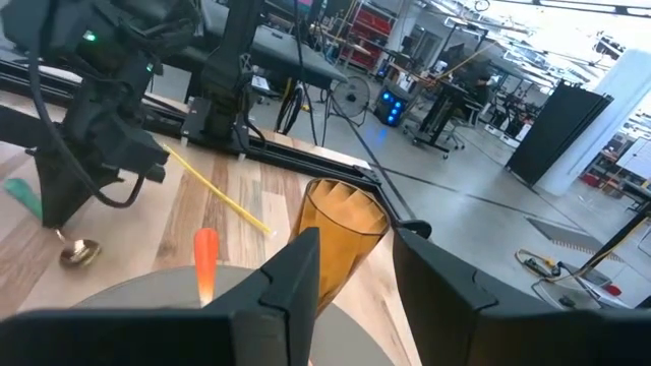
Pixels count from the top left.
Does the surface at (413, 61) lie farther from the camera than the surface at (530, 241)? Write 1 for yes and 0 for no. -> 1
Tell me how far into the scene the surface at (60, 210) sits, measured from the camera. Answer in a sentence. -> The surface at (60, 210) sits about 0.35 meters away.
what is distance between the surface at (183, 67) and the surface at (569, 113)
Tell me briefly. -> Approximately 5.64 meters.
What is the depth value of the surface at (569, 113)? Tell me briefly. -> Roughly 4.85 meters from the viewpoint.
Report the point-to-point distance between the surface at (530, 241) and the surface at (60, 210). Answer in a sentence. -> They're about 4.35 meters apart.
